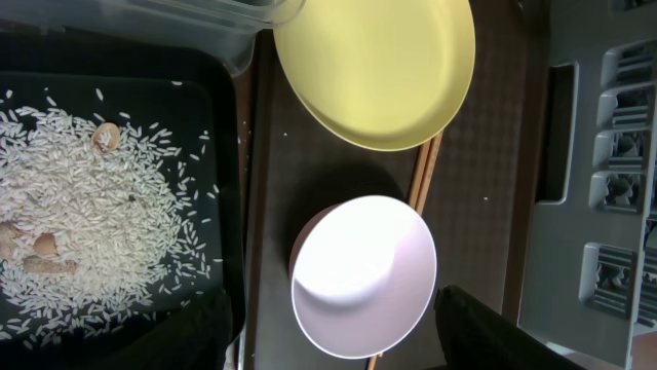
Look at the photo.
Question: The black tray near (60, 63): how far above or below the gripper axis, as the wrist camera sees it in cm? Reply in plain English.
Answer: In the gripper's own frame, the black tray's up/down displacement from the approach line is 5 cm up.

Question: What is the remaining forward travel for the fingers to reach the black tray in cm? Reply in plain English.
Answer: Counting only the direction the gripper points, the black tray is ahead of the jaw tips by 13 cm.

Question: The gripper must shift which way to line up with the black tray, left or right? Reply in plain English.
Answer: The side of the gripper that the black tray is on is the left.

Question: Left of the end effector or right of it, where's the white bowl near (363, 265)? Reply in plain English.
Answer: The white bowl lies to the gripper's right.

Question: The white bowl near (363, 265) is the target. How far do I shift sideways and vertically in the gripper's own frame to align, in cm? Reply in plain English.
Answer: To center the white bowl near (363, 265) on the tool axis, the gripper moves 3 cm right and 11 cm down.

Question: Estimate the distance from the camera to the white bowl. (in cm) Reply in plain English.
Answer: The camera sees the white bowl at a depth of 29 cm.

